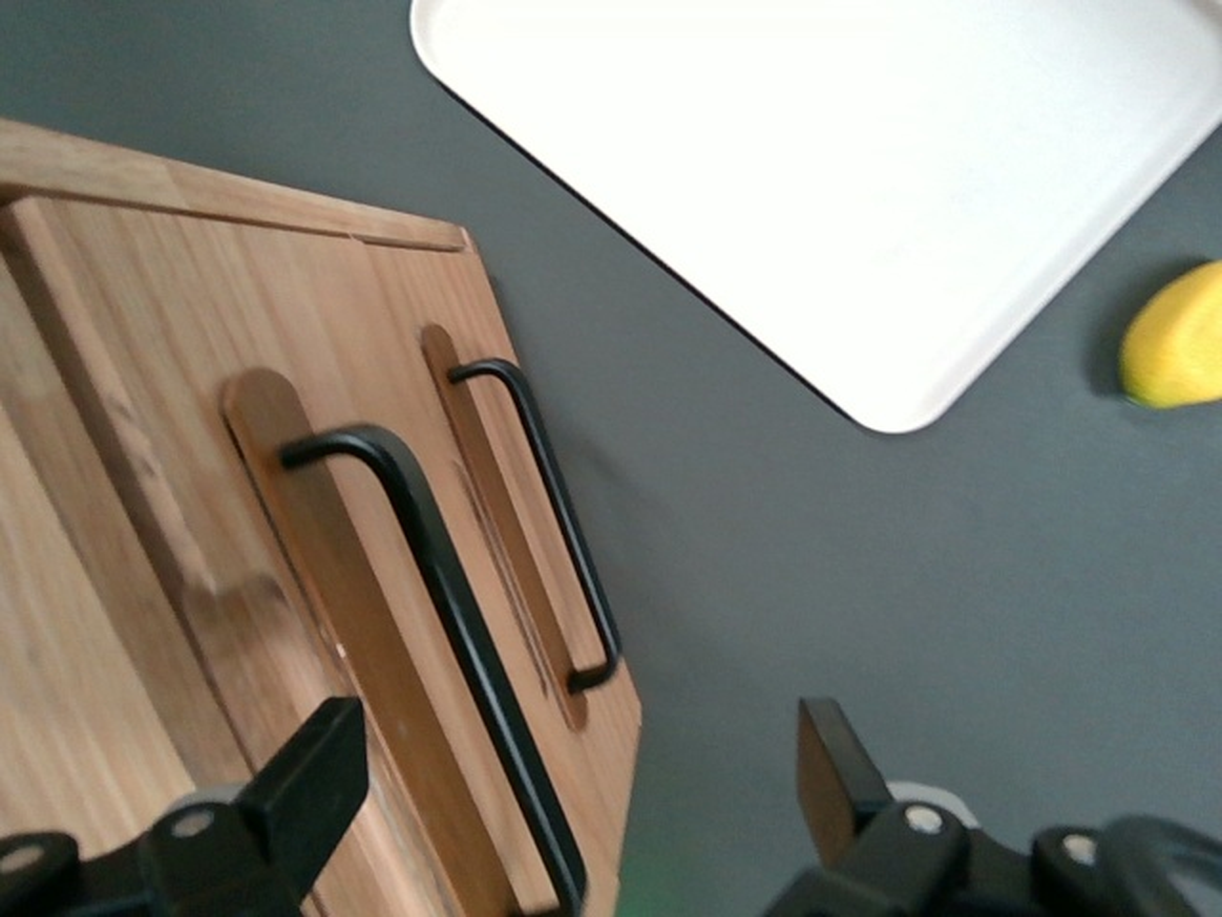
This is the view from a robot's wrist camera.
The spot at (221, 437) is 29 centimeters above the tabletop.
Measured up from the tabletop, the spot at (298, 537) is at 29 centimeters.
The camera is 45 centimeters above the tabletop.
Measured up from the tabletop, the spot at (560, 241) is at 0 centimeters.
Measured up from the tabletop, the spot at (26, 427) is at 33 centimeters.
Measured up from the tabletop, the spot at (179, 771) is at 34 centimeters.
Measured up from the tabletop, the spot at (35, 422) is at 33 centimeters.
